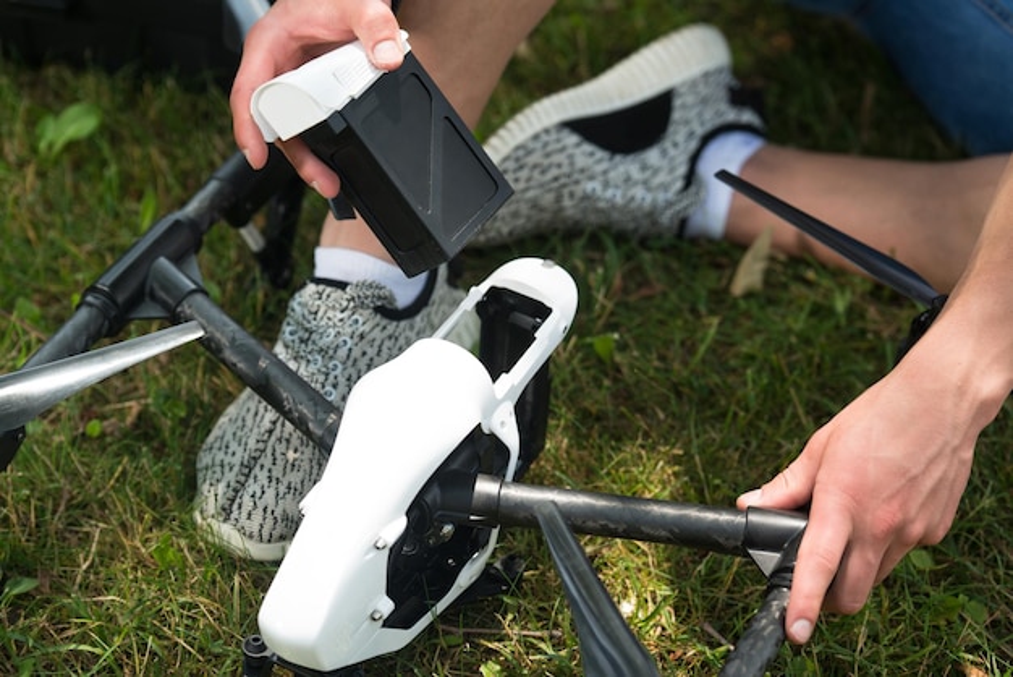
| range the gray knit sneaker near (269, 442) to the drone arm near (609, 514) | 0.3 metres |
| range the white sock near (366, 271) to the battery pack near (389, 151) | 0.2 metres |
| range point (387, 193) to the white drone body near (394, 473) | 0.2 metres |
